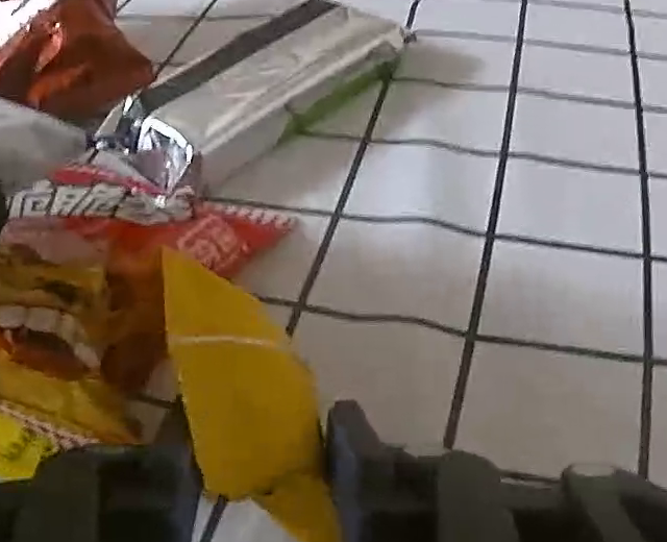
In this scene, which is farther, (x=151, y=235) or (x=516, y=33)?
(x=516, y=33)

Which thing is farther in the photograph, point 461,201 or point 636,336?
point 461,201

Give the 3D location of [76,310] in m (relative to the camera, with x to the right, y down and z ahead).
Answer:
(-0.055, 0.009, 0.162)

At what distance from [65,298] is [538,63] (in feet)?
0.665

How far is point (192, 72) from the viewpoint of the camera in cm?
26.0

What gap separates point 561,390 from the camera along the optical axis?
184mm

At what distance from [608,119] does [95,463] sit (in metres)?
0.223

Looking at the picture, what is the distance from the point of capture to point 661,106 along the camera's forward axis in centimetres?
26.1

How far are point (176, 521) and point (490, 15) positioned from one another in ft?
0.902

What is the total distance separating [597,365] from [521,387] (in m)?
0.021

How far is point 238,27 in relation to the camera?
0.320 meters

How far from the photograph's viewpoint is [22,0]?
269mm

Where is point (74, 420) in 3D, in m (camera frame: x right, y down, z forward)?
(-0.055, 0.033, 0.159)

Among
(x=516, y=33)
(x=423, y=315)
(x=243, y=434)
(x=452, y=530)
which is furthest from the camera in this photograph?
(x=516, y=33)

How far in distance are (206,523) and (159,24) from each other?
0.792 feet

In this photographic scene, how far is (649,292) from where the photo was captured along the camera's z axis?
20.3 cm

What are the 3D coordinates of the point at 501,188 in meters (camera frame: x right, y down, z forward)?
(0.052, -0.025, 0.237)

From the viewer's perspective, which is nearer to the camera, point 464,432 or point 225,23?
point 464,432

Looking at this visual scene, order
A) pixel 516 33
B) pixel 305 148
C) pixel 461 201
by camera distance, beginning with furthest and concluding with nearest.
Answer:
pixel 516 33 > pixel 305 148 > pixel 461 201

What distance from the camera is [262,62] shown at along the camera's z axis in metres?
0.260

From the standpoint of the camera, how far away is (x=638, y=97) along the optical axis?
26.6 centimetres

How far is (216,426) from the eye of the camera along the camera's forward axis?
123 mm

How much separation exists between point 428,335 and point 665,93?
145 mm
